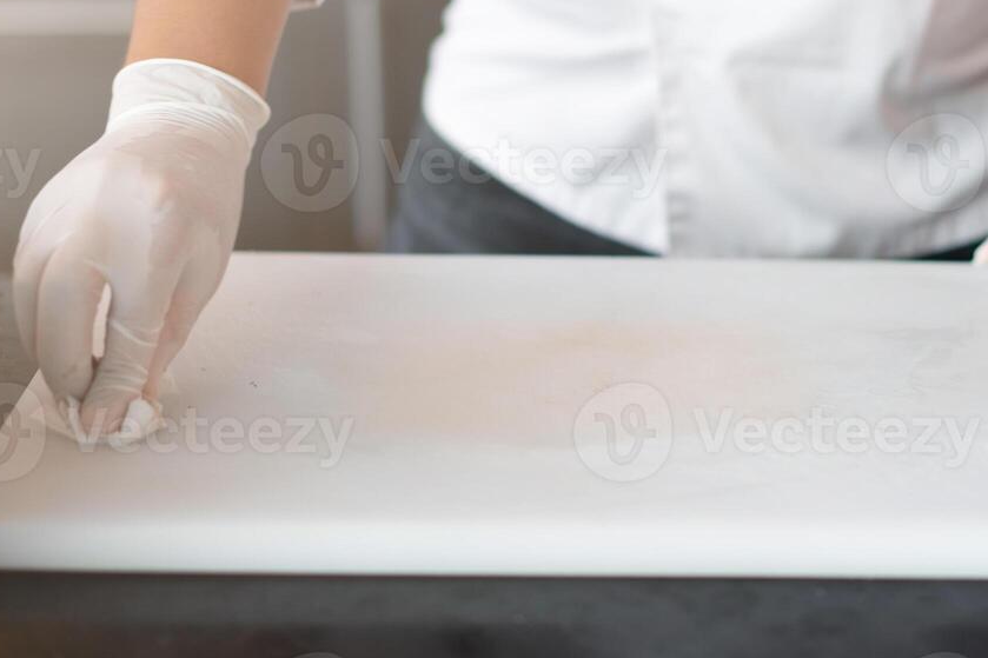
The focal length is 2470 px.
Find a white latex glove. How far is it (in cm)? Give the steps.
Location: (136, 236)
Edges: (80, 423), (204, 66)
Apparent size = √((204 - 80)² + (423 - 66)²) = 378 px
Real size ≈ 16.0 cm
Depth = focal length × real size / apparent size = 2470 × 16.0 / 378 = 104.6 cm
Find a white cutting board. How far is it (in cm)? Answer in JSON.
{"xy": [642, 430], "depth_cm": 101.7}
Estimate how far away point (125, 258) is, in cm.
103.4
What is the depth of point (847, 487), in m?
0.974
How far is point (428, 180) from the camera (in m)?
1.407
